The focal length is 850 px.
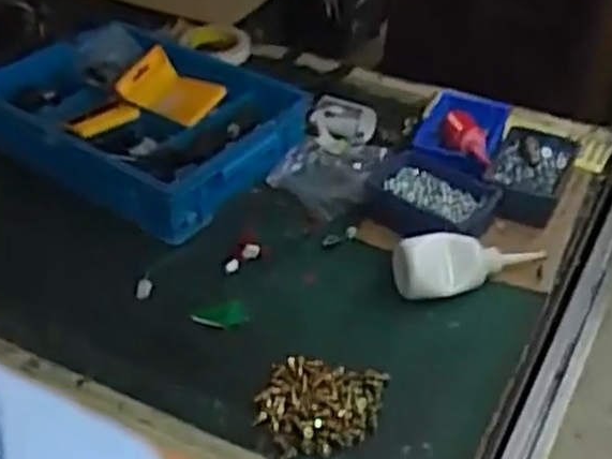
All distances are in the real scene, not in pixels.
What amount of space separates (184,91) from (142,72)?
69 mm

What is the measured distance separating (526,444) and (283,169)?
1.637 ft

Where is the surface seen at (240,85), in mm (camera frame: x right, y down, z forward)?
(-90, -200, 1184)

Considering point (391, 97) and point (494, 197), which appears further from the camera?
point (391, 97)

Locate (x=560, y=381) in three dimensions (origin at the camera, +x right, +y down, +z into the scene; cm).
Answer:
(26.2, 15.6, 86.2)

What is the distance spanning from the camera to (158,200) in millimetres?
1019

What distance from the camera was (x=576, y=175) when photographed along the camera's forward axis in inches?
43.42

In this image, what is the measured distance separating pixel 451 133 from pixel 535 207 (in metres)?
0.159

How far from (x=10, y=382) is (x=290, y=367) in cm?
56.1

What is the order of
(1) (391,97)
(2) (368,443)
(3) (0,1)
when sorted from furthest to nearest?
(3) (0,1)
(1) (391,97)
(2) (368,443)

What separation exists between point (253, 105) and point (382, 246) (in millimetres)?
292

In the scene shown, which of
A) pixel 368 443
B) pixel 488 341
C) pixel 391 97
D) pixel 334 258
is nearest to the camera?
pixel 368 443

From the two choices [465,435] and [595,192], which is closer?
[465,435]

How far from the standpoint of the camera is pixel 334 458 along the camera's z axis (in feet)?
2.491

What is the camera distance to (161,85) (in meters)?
1.226

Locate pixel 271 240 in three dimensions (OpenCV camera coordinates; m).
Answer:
(-0.039, 0.013, 0.973)

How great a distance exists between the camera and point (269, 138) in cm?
111.4

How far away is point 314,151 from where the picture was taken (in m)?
1.171

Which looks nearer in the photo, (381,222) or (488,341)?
(488,341)

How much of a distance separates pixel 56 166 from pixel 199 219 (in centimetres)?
23.4

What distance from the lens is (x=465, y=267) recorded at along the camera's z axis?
92.8cm

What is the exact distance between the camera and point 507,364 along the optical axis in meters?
0.851

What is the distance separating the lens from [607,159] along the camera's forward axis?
1.167 metres
